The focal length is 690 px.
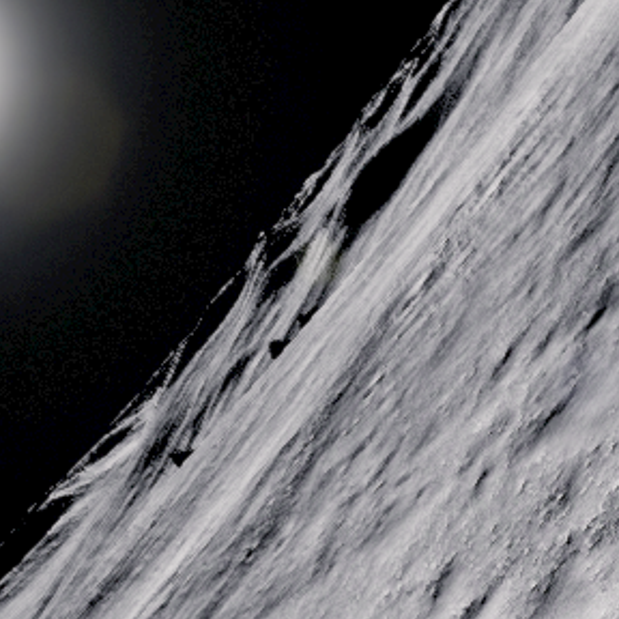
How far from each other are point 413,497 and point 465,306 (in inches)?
210

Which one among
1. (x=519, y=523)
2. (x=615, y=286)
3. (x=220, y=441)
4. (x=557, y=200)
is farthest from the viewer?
(x=220, y=441)

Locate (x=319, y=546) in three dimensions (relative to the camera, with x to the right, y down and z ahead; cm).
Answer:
(26, 439, 1286)

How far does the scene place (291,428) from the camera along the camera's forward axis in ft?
78.6

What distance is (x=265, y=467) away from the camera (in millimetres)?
23436

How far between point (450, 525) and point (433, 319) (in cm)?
816

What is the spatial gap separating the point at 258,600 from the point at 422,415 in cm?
508

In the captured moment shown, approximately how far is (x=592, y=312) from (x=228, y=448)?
2848 centimetres

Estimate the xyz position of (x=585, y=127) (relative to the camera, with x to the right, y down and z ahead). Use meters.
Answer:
(6.15, -4.04, 14.46)

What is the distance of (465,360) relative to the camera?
1221cm

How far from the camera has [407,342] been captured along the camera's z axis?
1701 cm

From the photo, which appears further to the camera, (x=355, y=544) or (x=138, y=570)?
(x=138, y=570)

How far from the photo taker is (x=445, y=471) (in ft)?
32.1

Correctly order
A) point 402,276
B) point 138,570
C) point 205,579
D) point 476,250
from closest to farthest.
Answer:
1. point 476,250
2. point 205,579
3. point 402,276
4. point 138,570

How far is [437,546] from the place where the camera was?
8457 mm

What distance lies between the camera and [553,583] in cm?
587

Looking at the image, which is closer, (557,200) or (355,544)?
(355,544)

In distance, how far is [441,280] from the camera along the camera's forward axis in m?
18.0

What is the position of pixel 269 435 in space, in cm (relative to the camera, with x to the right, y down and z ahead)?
(-133, 485, 2717)

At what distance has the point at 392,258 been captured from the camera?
2931 cm

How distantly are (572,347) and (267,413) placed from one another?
23976 mm

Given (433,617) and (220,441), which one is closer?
(433,617)

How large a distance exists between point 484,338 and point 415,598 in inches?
206
